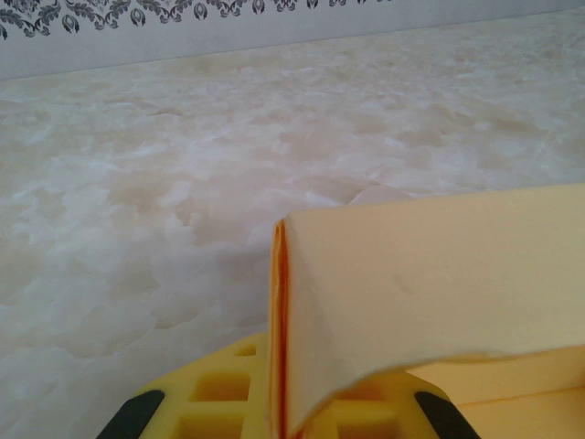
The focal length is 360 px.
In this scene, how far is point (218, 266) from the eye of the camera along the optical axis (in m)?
0.186

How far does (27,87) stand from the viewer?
1.074 feet

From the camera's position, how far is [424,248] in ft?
0.240

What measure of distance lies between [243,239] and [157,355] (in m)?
0.073

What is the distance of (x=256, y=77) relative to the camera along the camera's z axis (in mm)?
342

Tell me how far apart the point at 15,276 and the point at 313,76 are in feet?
0.932

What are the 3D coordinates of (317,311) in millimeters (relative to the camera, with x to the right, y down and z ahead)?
(6, 16, 64)

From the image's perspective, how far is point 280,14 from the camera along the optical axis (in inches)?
14.91

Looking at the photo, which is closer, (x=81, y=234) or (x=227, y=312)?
(x=227, y=312)

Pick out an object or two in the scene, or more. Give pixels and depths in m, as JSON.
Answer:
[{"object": "paper box", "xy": [439, 274], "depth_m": 0.067}]

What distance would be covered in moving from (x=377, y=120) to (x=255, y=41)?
187 millimetres

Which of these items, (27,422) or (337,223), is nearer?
(337,223)

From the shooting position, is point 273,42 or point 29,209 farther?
point 273,42

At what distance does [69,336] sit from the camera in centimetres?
15.8

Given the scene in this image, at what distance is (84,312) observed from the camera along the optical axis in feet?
0.546

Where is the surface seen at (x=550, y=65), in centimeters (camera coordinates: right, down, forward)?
(27.0, -16.1, 36.3)

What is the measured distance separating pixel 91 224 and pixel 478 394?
20.8 cm

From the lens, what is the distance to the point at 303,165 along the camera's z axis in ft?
0.804
